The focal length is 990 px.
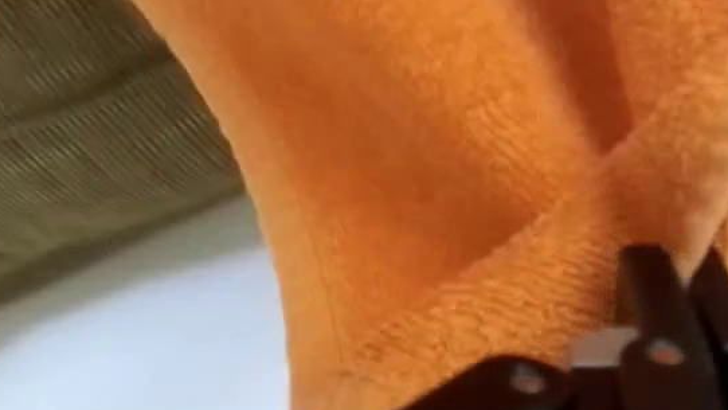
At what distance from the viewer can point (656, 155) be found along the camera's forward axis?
0.160 m

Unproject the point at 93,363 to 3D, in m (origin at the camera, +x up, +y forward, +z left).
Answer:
(-0.089, 0.575, 0.149)

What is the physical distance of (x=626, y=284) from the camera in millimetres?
154

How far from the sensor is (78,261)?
58.7cm

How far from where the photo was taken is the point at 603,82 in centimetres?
17.7

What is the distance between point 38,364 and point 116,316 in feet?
0.185

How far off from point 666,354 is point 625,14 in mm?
72

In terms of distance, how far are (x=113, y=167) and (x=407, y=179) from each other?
12.39 inches

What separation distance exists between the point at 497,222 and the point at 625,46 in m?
0.039

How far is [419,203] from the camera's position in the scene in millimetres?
183

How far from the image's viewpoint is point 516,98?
175mm

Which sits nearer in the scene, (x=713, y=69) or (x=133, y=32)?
(x=713, y=69)

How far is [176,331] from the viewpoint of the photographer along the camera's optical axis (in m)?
0.556

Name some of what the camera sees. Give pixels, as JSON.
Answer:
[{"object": "towel", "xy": [396, 28]}]

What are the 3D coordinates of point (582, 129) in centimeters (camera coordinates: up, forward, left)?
(1.4, 17.5, -3.9)

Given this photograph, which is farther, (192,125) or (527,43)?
(192,125)

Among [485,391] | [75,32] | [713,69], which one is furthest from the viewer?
[75,32]

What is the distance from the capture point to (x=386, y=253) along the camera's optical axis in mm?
185
